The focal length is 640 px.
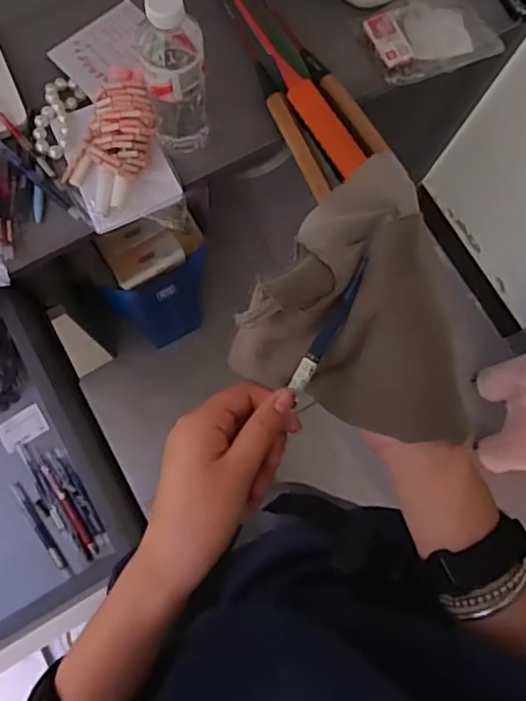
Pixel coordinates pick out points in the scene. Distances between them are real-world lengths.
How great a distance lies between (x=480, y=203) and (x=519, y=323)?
0.923ft

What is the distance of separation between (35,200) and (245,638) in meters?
0.53

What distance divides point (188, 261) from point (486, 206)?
24.87 inches

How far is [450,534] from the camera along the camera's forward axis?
15.06 inches

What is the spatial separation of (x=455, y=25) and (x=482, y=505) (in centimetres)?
63.6

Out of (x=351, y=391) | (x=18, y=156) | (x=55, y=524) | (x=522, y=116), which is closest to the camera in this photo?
(x=351, y=391)

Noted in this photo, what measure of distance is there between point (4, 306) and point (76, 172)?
0.18 meters

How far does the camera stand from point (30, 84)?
70.8 cm

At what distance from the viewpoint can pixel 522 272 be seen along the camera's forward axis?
4.343ft

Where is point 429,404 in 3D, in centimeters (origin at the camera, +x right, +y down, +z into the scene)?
(9.3, 2.8, 36.8)

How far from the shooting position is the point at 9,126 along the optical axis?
2.258 ft

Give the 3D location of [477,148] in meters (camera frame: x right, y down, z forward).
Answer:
(0.420, -0.402, 1.222)

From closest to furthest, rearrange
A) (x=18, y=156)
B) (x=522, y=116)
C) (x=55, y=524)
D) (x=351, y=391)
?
(x=351, y=391), (x=18, y=156), (x=55, y=524), (x=522, y=116)

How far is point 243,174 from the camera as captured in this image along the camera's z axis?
1.39m

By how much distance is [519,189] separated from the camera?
120.0 centimetres

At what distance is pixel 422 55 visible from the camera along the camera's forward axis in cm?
75.1

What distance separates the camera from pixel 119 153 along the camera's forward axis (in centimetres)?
66.5

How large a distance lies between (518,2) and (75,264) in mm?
840

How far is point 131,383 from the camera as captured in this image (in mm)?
1474

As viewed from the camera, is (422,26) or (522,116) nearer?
(422,26)

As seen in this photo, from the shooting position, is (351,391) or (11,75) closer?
(351,391)

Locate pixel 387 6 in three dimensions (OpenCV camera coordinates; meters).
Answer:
(0.156, -0.435, 0.756)
